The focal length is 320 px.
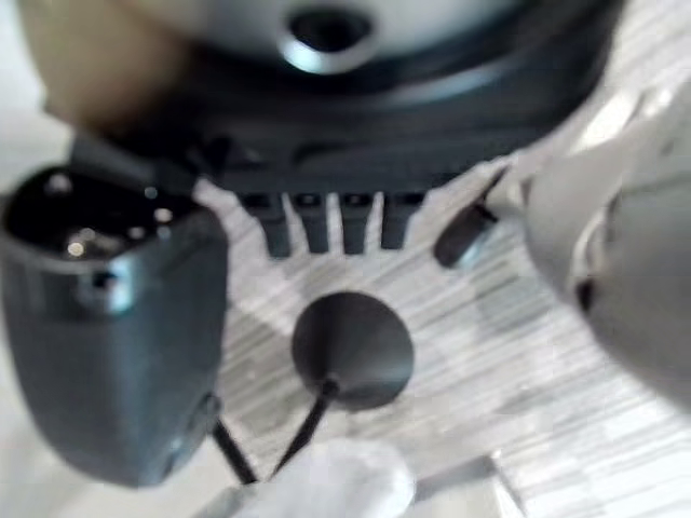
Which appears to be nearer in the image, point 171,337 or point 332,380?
point 171,337

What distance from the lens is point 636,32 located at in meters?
0.453

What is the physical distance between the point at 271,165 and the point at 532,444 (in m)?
0.754

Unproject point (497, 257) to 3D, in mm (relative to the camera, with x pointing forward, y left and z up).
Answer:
(576, -270, 23)

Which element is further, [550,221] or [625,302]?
[550,221]

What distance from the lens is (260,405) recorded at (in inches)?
30.25

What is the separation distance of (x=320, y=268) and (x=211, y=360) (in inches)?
23.92

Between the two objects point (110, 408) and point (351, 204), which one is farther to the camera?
point (351, 204)

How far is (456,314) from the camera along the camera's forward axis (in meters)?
0.625

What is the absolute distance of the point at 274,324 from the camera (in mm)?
750

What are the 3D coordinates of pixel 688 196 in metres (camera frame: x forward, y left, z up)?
(0.101, -0.108, 0.023)

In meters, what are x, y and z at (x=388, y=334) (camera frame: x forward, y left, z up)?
(0.623, -0.083, -0.123)

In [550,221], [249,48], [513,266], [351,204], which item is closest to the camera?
[249,48]

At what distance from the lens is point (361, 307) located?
0.643m

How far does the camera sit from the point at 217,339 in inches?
3.36

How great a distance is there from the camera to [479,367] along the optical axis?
630 millimetres

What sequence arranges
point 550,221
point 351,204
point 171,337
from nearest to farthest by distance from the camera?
point 171,337, point 351,204, point 550,221

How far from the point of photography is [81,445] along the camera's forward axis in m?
0.062

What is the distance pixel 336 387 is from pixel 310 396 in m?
0.175

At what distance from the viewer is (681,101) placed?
0.374ft

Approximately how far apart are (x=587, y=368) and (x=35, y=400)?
2.353 feet

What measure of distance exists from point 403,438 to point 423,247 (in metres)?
0.421

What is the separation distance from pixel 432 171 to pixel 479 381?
664 millimetres
